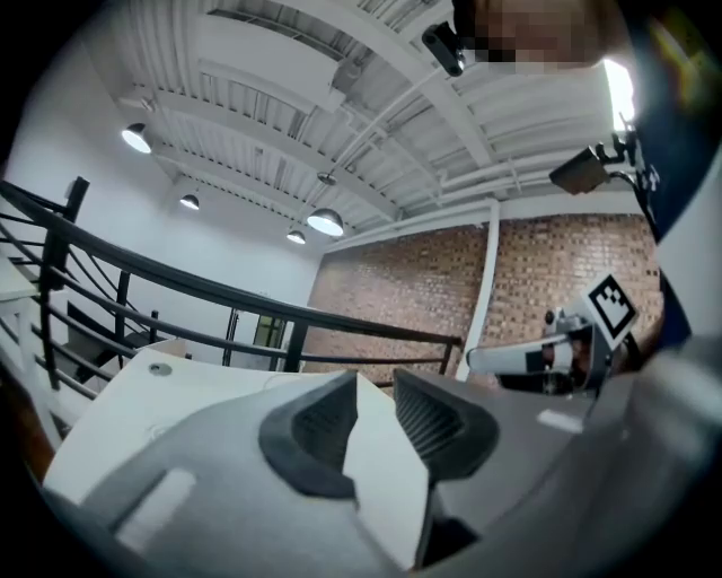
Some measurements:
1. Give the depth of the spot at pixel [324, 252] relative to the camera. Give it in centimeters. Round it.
581 centimeters
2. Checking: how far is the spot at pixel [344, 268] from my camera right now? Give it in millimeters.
4325 millimeters
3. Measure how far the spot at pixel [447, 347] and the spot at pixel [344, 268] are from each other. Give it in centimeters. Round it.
330 centimeters
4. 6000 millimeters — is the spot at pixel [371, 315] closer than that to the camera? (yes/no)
yes
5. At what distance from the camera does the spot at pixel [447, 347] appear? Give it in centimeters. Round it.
152 centimeters
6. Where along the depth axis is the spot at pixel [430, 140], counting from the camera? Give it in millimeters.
1475 millimeters
